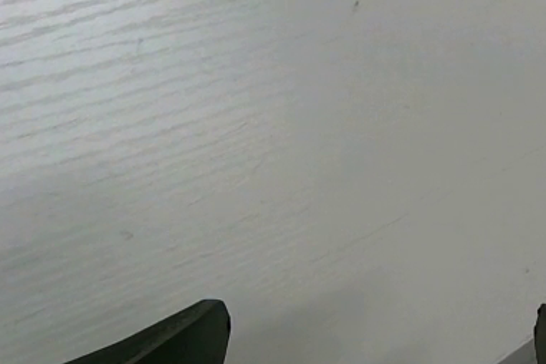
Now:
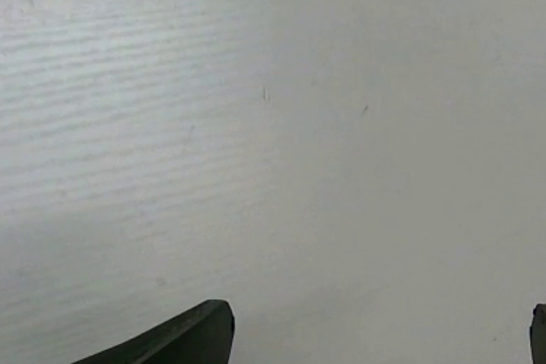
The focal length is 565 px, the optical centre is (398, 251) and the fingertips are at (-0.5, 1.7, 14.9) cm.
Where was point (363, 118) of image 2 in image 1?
[353, 18]
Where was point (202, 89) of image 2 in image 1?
out of view
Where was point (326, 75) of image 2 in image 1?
out of view
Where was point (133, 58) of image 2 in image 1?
out of view
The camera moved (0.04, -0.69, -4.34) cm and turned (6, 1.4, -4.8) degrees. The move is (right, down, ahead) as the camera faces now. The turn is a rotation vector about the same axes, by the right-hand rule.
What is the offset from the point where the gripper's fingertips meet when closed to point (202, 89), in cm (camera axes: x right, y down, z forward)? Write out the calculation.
In image 1: out of view, so can't triangulate
Depth by eye ≈ 24.5 cm
Right of the camera = (x - centre x) · depth / focal length = (202 - 398) · 24.5 / 565 = -8.5 cm
Down from the camera = (y - centre y) · depth / focal length = (89 - 251) · 24.5 / 565 = -7.0 cm
From the fingertips = (right, down, depth) - fingertips = (-8.5, -7.0, 24.5) - (-0.5, 1.7, 14.9) = (-8.0, -8.7, 9.6) cm
Would the fingertips close on that exact spot? no
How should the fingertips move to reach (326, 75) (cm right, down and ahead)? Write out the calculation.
In image 1: out of view, so can't triangulate
Depth by eye ≈ 27.6 cm
Right of the camera = (x - centre x) · depth / focal length = (326 - 398) · 27.6 / 565 = -3.5 cm
Down from the camera = (y - centre y) · depth / focal length = (75 - 251) · 27.6 / 565 = -8.6 cm
From the fingertips = (right, down, depth) - fingertips = (-3.5, -8.6, 27.6) - (-0.5, 1.7, 14.9) = (-3.0, -10.3, 12.7) cm
Would the fingertips close on that exact spot? no
